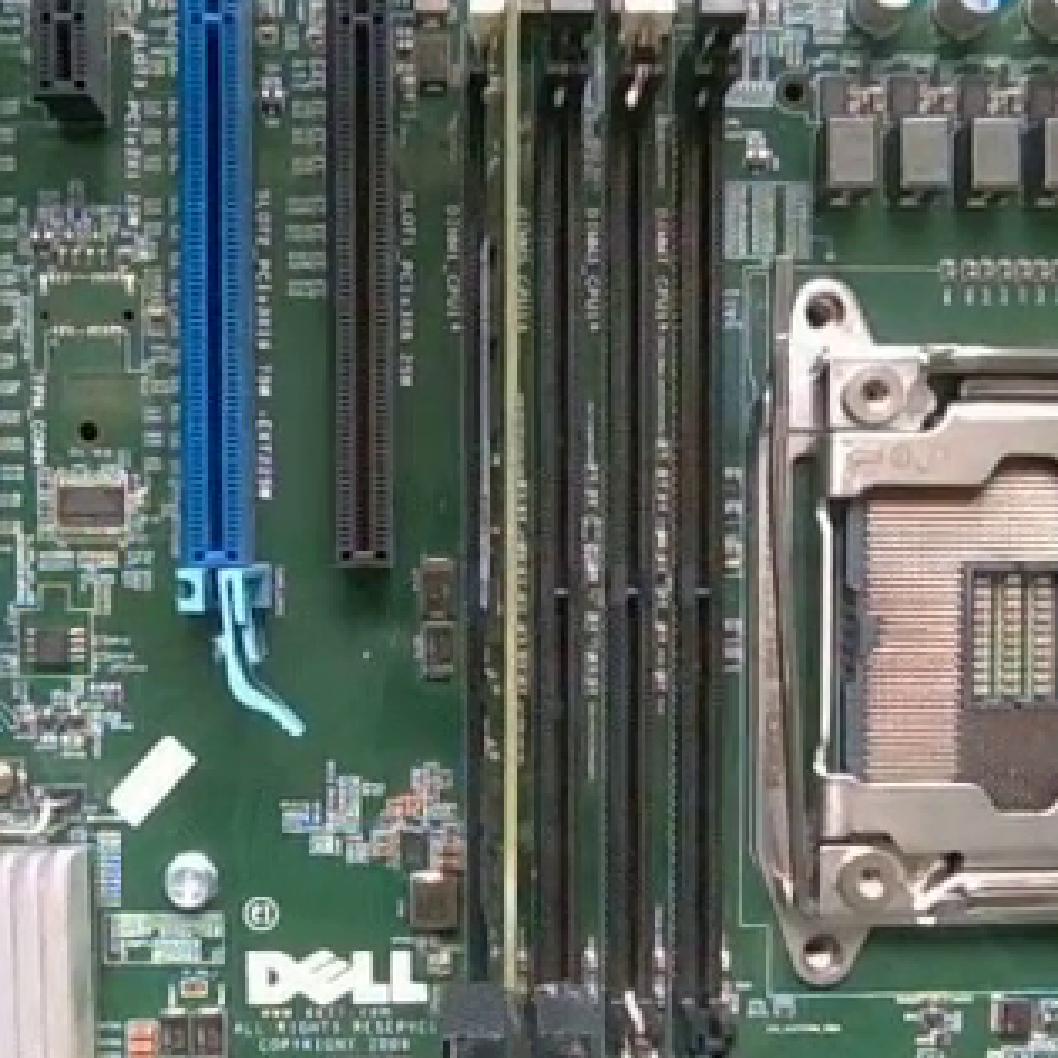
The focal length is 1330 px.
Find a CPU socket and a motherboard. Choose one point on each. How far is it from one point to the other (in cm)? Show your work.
CPU socket: pixel (1005, 606), depth ≈ 19.2 cm
Motherboard: pixel (478, 374), depth ≈ 19.0 cm
Difference across the image ≈ 8.4 cm
Depth difference = 19.2 − 19.0 = 0.2 cm
Total distance = √(difference across the image² + depth difference²) = √(8.4² + 0.2²) = 8.4 cm
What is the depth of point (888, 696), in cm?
19.2
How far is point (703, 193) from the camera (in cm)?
19.0
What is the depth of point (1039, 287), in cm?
19.4
